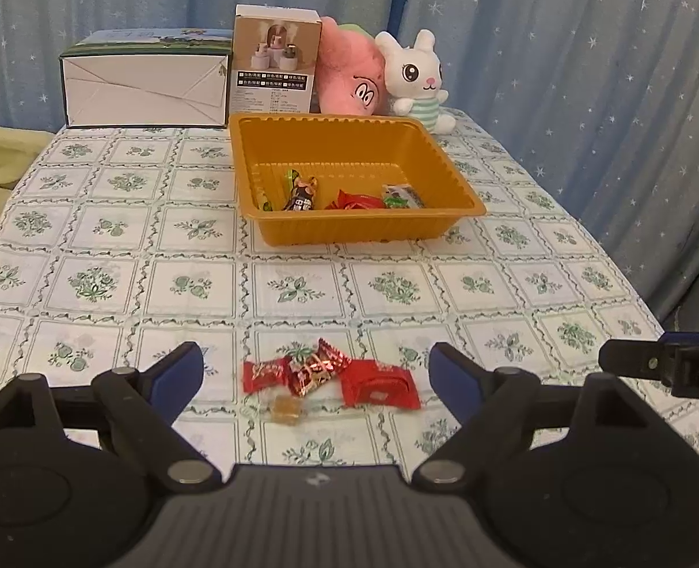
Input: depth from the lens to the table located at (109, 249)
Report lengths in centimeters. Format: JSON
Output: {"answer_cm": 39.7}
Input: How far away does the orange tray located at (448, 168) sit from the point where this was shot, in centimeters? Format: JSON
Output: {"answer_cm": 51.7}
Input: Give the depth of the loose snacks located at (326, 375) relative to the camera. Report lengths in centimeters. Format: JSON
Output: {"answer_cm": 33.8}
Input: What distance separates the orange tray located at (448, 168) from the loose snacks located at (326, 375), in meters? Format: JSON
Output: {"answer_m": 0.315}
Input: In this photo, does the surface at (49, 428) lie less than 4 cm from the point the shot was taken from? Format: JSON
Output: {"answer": false}
